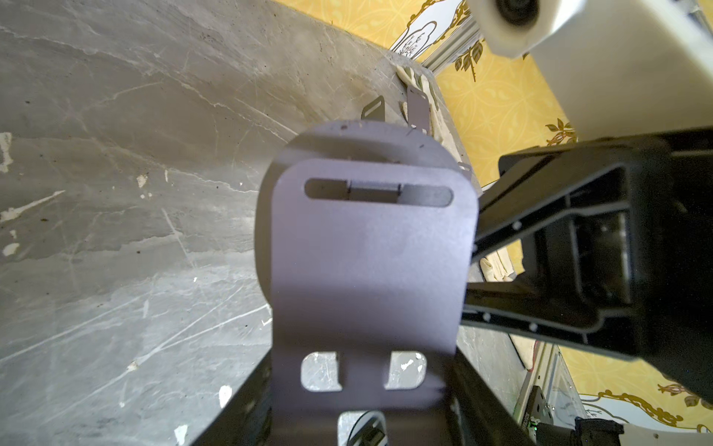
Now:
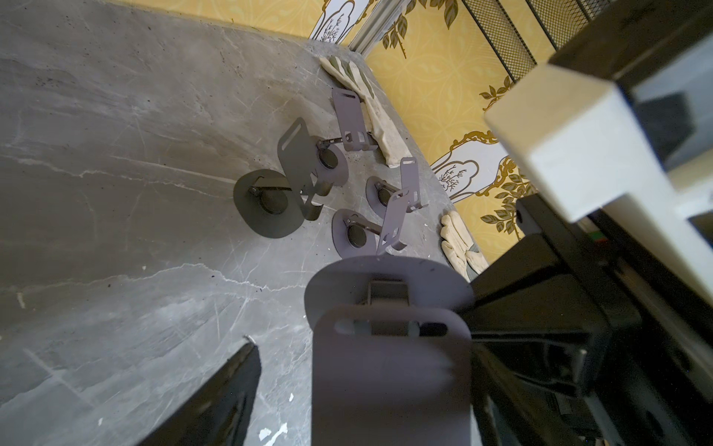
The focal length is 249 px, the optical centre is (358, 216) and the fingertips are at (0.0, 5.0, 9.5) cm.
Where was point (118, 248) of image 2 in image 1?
[227, 163]
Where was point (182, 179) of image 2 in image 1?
[276, 129]
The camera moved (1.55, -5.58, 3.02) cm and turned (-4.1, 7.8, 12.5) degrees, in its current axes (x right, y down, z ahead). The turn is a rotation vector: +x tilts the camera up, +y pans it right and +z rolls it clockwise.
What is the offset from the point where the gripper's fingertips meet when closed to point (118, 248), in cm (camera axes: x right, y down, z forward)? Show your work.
In image 1: (227, 163)
Lens distortion: small, but non-square pixels can throw off triangulation
Estimated depth ≈ 19.1 cm
Right of the camera ≈ -18.4 cm
Down from the camera ≈ 2.3 cm
Offset = (right, down, depth) - fingertips = (-18.4, 2.3, 19.1) - (0.0, 5.0, 9.5) = (-18.4, -2.7, 9.6) cm
Is that point where the fingertips would close? no
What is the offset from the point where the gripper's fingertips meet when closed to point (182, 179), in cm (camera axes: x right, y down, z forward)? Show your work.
In image 1: (276, 129)
Lens distortion: small, but non-square pixels can throw off triangulation
Estimated depth ≈ 24.1 cm
Right of the camera ≈ -17.1 cm
Down from the camera ≈ -3.4 cm
Offset = (right, down, depth) - fingertips = (-17.1, -3.4, 24.1) - (0.0, 5.0, 9.5) = (-17.1, -8.4, 14.6) cm
Is that point where the fingertips would close? no
